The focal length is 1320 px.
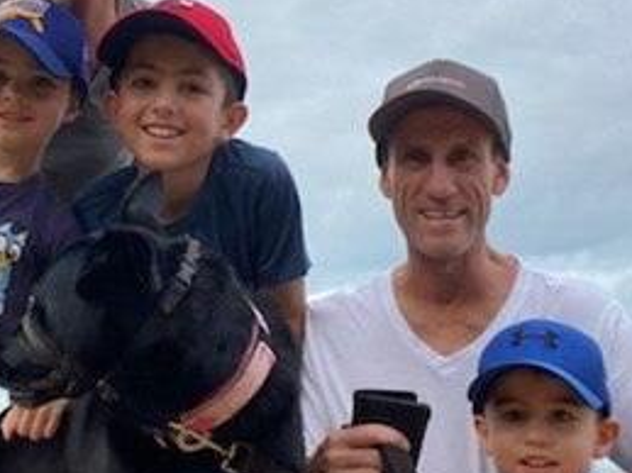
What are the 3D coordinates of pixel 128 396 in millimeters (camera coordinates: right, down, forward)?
(-453, 385, 3183)

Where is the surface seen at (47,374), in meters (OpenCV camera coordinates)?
(-0.63, 0.32, 3.11)

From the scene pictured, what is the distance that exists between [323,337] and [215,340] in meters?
0.93

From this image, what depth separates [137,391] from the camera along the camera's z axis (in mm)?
3173

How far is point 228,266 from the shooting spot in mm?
3313

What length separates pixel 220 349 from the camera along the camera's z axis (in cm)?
318

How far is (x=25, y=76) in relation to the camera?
3.69 meters

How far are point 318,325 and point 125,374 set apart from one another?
1.06 metres

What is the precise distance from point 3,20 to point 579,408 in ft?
6.14

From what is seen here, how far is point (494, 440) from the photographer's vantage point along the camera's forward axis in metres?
3.45

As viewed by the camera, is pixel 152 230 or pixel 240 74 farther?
pixel 240 74

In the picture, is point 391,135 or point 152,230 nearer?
point 152,230

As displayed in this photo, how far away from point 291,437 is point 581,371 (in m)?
0.76

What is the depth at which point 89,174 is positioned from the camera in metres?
4.37

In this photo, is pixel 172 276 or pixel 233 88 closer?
pixel 172 276

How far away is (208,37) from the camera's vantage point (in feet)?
11.9

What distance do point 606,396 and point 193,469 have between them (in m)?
1.08

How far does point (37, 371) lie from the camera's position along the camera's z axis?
3.11 m

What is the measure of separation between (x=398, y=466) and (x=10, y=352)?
1033 mm

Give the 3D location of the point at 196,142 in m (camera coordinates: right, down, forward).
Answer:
(-0.33, -0.26, 3.69)

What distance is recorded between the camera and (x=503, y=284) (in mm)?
4022
